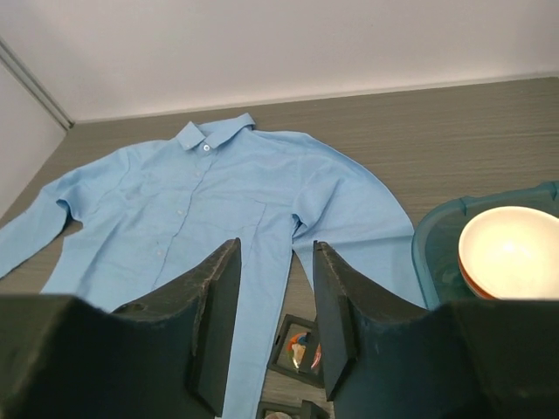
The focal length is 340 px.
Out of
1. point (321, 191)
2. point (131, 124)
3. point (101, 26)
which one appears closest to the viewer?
point (321, 191)

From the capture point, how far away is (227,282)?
0.381 feet

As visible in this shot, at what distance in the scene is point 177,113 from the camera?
2.711 feet

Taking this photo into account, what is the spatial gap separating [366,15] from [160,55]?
17.22 inches

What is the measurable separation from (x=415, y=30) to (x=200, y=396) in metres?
0.695

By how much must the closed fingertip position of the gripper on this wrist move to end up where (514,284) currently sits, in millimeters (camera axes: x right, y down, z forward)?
(234, 56, 185)

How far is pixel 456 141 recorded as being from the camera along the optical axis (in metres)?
0.566

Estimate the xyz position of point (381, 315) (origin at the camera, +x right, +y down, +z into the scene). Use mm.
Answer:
(20, 22, 69)

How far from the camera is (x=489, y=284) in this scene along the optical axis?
0.343 meters

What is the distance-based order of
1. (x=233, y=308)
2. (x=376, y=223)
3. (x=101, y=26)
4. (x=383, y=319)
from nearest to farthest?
1. (x=383, y=319)
2. (x=233, y=308)
3. (x=376, y=223)
4. (x=101, y=26)

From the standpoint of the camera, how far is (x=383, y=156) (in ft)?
1.909

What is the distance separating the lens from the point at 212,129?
71.1 cm

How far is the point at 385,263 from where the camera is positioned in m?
0.461

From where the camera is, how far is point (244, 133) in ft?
2.200

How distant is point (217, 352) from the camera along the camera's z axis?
3.91 inches

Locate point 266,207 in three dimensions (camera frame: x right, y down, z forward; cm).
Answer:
(-2.3, -0.3, 56.4)

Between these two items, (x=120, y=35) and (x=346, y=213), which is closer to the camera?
(x=346, y=213)

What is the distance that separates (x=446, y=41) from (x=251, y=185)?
44.2 centimetres

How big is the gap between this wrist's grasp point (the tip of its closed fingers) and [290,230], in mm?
382

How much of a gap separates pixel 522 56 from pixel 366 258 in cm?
49.3

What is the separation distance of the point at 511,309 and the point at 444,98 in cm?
70.2

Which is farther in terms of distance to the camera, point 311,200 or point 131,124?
point 131,124

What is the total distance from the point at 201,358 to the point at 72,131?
3.270ft

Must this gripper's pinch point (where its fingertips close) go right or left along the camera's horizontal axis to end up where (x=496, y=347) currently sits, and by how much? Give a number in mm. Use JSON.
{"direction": "right", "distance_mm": 23}

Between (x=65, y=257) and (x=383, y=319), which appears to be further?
(x=65, y=257)

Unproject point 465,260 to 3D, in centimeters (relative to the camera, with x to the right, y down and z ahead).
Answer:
(19.4, 5.4, 35.7)

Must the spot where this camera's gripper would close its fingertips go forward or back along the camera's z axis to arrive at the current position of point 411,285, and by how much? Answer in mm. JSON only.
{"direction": "forward", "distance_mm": 283}
